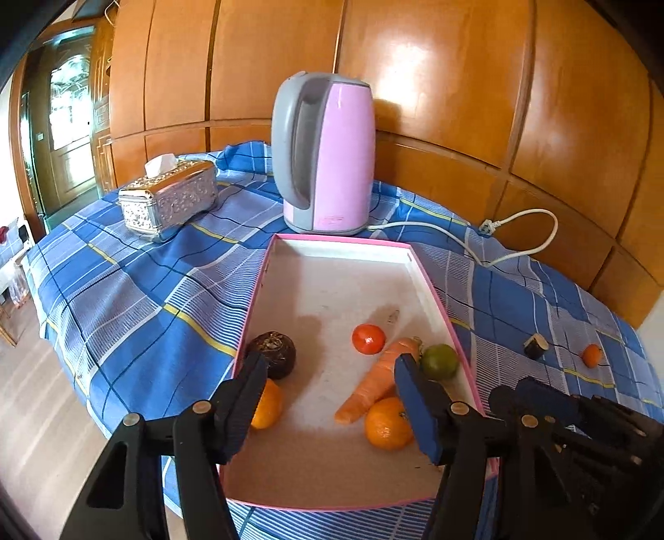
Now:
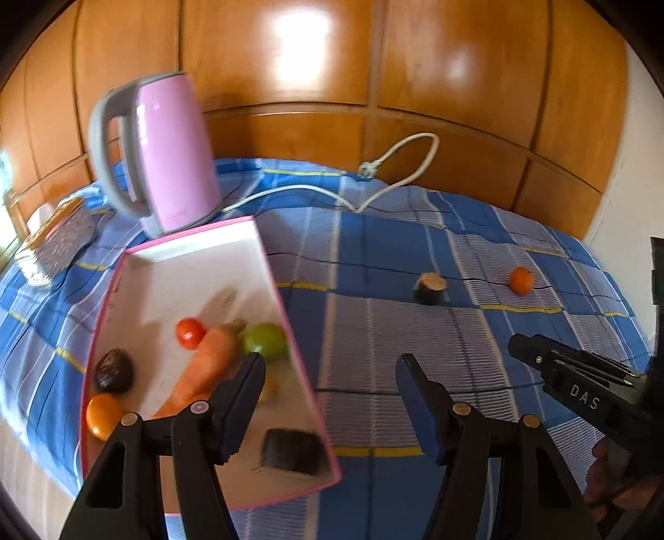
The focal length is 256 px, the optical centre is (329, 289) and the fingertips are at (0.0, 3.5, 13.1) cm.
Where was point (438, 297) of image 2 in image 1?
[539, 355]
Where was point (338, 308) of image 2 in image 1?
[477, 346]
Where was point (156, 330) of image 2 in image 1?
[316, 326]
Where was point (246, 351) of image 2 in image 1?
[430, 368]
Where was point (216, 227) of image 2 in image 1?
[377, 245]
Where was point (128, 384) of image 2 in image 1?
[287, 373]
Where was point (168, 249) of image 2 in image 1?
[323, 248]
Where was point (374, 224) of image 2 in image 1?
[497, 281]
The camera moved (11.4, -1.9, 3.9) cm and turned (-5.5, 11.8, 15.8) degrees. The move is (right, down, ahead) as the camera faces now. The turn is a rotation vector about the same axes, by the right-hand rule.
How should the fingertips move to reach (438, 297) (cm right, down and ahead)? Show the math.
In image 1: (539, 355)
Lens distortion: too large to triangulate
Depth ≈ 25.6 cm
Right of the camera ≈ 11.7 cm
Down from the camera ≈ 0.9 cm
From the fingertips = (right, down, depth) - fingertips = (11.7, 0.9, 25.6) - (0.0, 3.5, 13.1) = (11.7, -2.6, 12.5) cm
Would closing now pinch that exact spot? no
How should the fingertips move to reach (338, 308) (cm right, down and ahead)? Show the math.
In image 1: (477, 346)
Lens distortion: too large to triangulate
Depth ≈ 24.5 cm
Right of the camera = (x - centre x) * depth / focal length = (338 - 329) * 24.5 / 256 = 0.9 cm
Down from the camera = (y - centre y) * depth / focal length = (308 - 289) * 24.5 / 256 = 1.8 cm
From the fingertips = (right, down, depth) - fingertips = (0.9, 1.8, 24.5) - (0.0, 3.5, 13.1) = (0.9, -1.7, 11.4) cm
Would closing now pinch that exact spot? no
